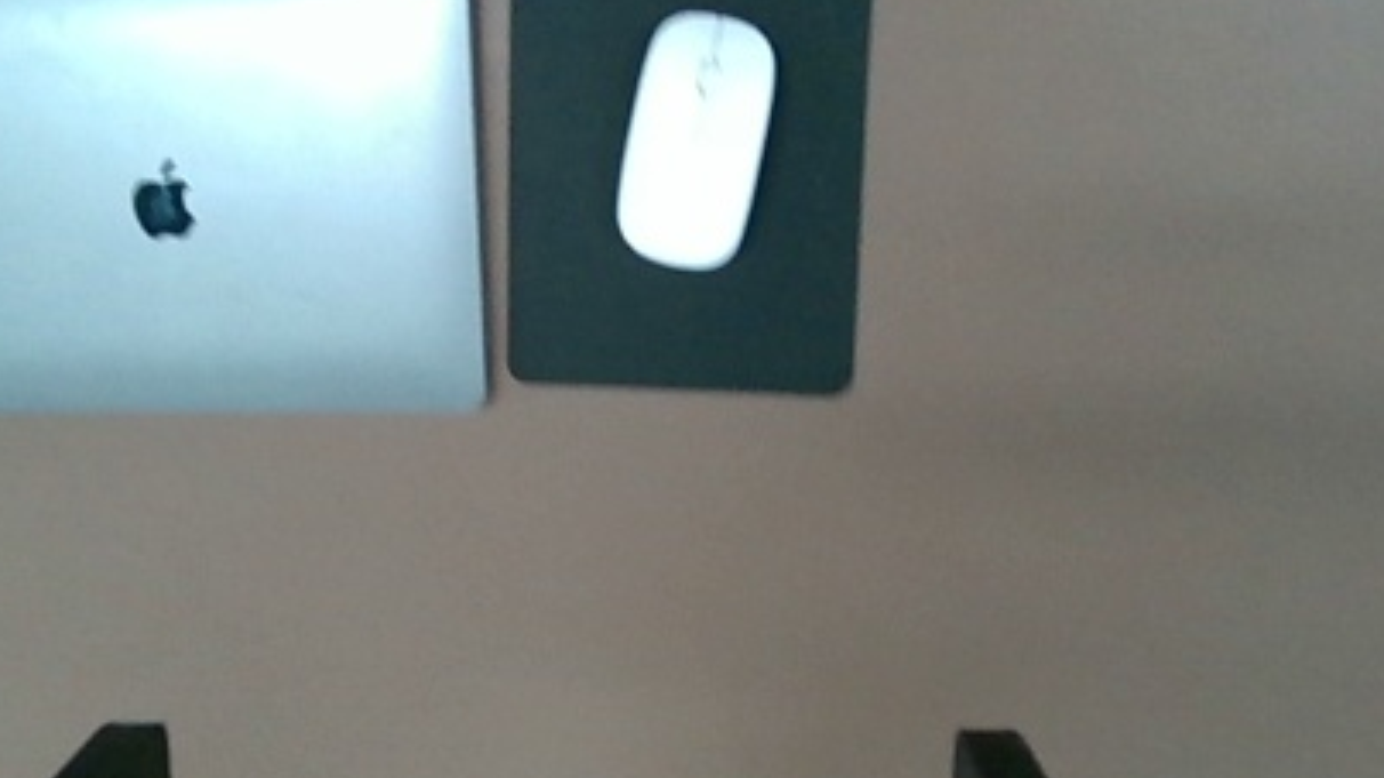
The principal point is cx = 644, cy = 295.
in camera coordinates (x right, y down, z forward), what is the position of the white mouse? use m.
(0.024, -0.075, 0.596)
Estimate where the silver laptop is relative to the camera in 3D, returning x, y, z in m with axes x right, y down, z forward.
(-0.220, -0.052, 0.628)
